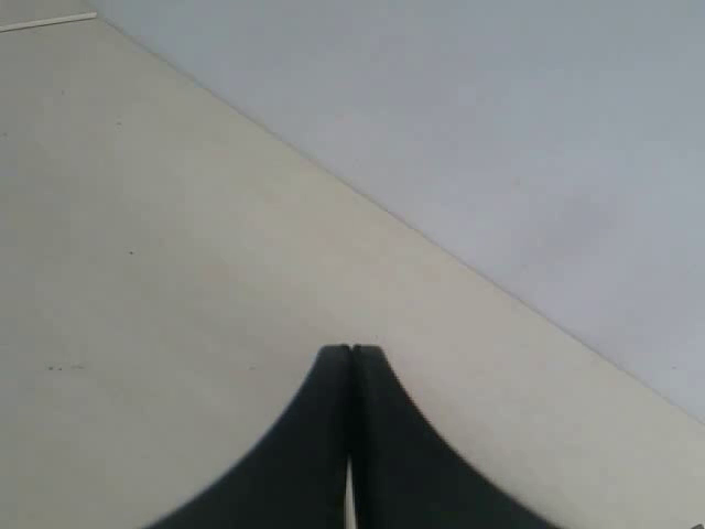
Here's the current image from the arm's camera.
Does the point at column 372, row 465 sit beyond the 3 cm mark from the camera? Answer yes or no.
Yes
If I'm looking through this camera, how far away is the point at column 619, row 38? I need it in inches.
Approximately 20.5 in
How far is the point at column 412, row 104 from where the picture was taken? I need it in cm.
Approximately 60.3 cm
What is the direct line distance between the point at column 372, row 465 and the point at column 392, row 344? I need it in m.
Approximately 0.409 m
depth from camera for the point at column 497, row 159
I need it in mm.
Approximately 612 mm
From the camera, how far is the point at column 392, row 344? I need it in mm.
Approximately 477 mm
